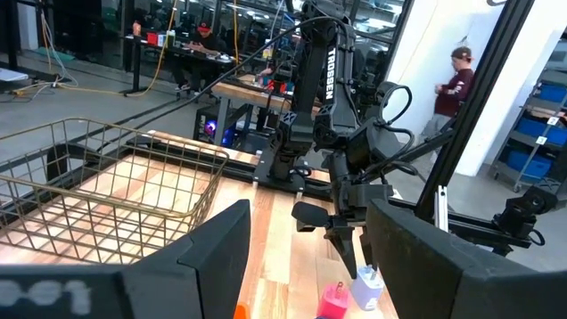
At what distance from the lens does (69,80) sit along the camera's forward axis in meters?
3.928

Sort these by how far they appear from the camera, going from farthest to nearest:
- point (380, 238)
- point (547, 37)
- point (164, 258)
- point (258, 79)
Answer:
point (547, 37) > point (258, 79) > point (380, 238) > point (164, 258)

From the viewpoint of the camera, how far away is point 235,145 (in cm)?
247.9

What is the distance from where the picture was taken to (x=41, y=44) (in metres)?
4.165

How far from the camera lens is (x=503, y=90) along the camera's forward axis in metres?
3.688

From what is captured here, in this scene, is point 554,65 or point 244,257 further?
point 554,65

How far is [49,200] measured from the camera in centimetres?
46.3

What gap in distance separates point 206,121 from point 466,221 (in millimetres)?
2239

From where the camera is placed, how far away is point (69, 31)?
13.857 ft

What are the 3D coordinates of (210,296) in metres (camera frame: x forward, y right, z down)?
(0.065, -0.016, 0.031)

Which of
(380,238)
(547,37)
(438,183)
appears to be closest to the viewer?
(380,238)

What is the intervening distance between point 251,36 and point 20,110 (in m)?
2.628

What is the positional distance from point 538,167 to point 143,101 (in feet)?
17.678

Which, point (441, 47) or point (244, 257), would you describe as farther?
point (441, 47)

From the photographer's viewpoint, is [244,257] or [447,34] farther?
[447,34]

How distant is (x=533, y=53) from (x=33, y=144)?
17.521 feet

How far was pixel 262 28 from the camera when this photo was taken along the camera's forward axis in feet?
12.420

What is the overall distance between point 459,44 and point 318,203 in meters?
4.336

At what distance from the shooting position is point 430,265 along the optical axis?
69 mm

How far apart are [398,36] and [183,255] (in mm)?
4598

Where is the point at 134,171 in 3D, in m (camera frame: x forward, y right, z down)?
(0.616, -0.319, 0.026)

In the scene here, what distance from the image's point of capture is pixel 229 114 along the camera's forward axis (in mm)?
2101

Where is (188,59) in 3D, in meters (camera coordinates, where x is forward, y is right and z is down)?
(4.165, -1.368, -1.445)
